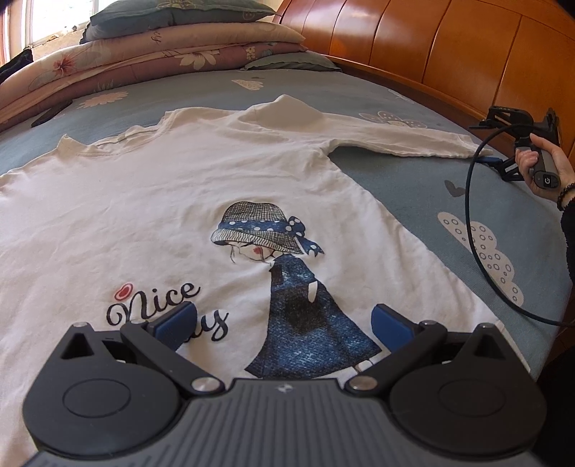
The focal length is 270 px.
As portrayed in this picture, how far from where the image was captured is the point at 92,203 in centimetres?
21.1

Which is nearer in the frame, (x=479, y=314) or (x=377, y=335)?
(x=377, y=335)

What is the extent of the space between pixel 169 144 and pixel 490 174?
0.518 metres

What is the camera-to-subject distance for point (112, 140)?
316 mm

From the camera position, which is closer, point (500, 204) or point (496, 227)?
point (496, 227)

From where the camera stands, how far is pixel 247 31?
74.7 cm

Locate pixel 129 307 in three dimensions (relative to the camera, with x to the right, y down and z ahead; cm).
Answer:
(-9.5, 4.0, 14.1)

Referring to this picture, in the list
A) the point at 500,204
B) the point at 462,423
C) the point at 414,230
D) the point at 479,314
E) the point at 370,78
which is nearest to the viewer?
the point at 462,423

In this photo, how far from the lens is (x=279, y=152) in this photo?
0.292 meters

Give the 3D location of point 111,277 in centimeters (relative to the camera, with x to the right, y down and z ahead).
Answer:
(-11.8, 2.4, 15.5)

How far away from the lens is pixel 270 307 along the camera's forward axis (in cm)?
15.5

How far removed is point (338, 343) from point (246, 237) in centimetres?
10.0

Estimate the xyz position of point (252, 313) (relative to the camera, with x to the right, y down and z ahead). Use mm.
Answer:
(-19, 42, 151)

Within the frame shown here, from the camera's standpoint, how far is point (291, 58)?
2.837 ft

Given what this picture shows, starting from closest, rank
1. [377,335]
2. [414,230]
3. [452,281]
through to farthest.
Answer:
[377,335] < [452,281] < [414,230]

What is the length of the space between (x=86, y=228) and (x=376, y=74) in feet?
3.265

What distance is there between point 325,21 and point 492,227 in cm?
122.2

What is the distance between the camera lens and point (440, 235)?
9.00 inches

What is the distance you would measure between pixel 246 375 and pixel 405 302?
0.114 meters

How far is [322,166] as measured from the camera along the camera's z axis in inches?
10.97

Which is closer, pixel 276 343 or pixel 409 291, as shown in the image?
pixel 276 343

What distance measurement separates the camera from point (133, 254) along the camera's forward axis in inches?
6.77

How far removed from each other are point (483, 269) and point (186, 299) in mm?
250
